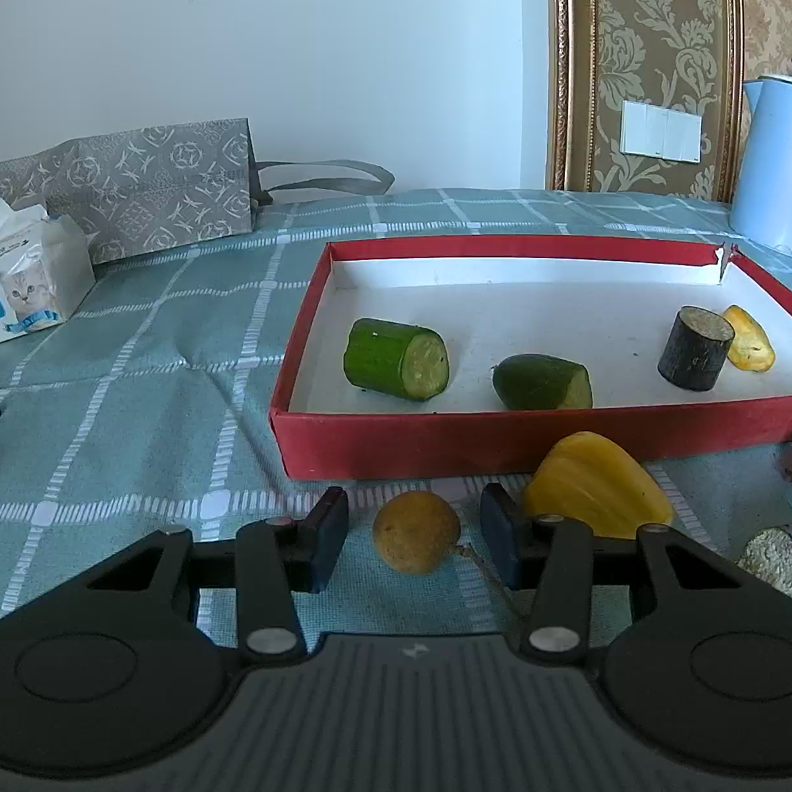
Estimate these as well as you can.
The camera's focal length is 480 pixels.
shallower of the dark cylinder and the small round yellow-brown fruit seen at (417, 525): The small round yellow-brown fruit.
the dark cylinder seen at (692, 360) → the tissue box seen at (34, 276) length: 45 centimetres.
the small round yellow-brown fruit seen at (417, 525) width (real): 3 centimetres.
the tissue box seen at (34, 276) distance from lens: 28 centimetres.
